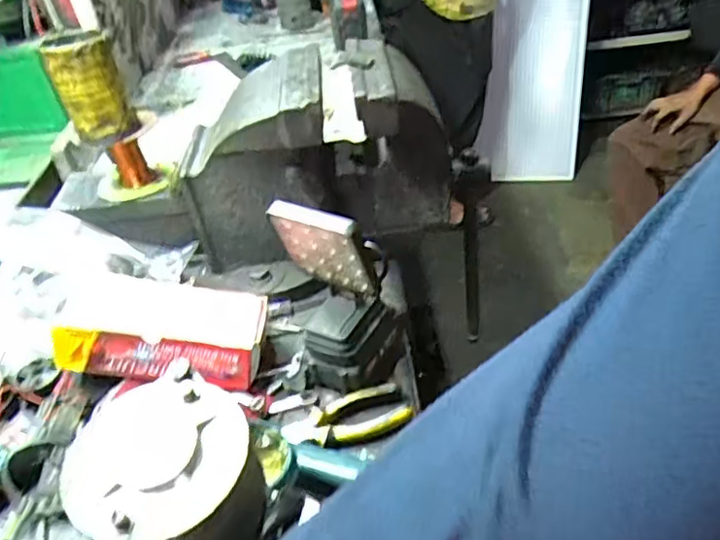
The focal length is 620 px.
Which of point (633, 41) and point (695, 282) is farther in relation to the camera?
point (633, 41)

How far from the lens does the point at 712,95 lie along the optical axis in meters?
1.672

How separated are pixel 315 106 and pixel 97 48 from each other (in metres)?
0.249

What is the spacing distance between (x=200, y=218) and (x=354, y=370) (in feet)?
0.961

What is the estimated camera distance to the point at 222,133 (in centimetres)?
78.2

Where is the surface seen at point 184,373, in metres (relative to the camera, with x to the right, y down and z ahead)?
(-0.085, 0.051, 0.307)

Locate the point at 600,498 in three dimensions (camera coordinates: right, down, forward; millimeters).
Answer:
(59, 56, 145)

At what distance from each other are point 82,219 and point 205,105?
2.436ft

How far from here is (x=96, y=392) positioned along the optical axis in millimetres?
688

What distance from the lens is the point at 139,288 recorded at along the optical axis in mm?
727

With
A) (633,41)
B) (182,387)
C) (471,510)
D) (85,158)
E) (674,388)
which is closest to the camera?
(674,388)

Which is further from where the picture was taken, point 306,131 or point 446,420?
point 306,131

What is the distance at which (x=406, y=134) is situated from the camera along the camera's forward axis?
735mm

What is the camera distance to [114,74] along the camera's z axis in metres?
0.735

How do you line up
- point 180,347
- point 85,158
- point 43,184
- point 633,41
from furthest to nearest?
point 633,41 → point 43,184 → point 85,158 → point 180,347

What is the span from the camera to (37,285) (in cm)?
81.8

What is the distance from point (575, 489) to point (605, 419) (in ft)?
0.062

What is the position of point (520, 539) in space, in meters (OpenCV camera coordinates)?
(0.041, 0.069, 0.154)

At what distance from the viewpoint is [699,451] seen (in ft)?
0.445

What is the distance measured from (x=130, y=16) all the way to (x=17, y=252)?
588mm

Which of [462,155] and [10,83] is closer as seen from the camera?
[462,155]

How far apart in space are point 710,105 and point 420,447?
1.830 metres

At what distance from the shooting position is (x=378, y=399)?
670mm
